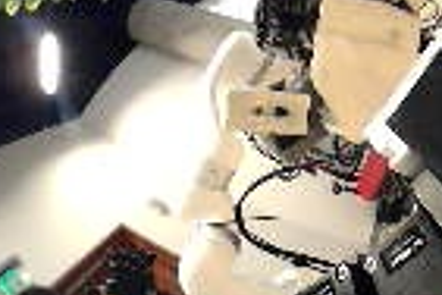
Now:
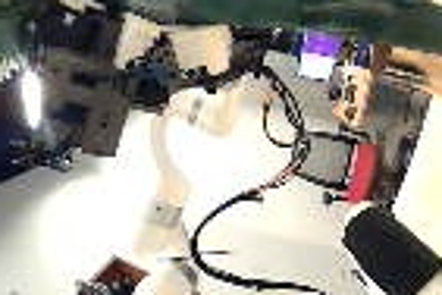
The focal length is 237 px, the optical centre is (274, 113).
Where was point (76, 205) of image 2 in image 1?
[87, 168]
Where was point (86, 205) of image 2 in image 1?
[97, 168]
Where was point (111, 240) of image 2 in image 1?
[120, 205]
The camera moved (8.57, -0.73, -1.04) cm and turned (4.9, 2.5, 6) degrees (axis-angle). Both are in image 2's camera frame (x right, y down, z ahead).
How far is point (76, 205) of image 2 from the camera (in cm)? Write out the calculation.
In image 1: (87, 168)
Lens distortion: too large to triangulate
Depth by eye ≈ 175.1 cm
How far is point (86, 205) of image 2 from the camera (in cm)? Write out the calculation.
In image 1: (97, 168)
Lens distortion: too large to triangulate
Depth by eye ≈ 179.5 cm
